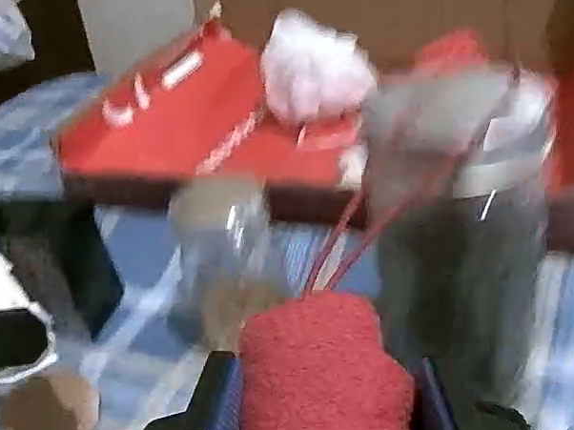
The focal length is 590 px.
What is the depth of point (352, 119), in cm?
45.7
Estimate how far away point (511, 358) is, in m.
0.20
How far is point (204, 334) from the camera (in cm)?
28.6
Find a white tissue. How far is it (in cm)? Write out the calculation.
Location: (317, 73)
Edge pixels: (293, 125), (335, 32)
Span in the image = √((335 - 293)² + (125 - 32)²) = 102 px
Real span ≈ 8.1 cm
Distance = focal length · real span / span in the image = 590 · 8.1 / 102 = 46.9 cm
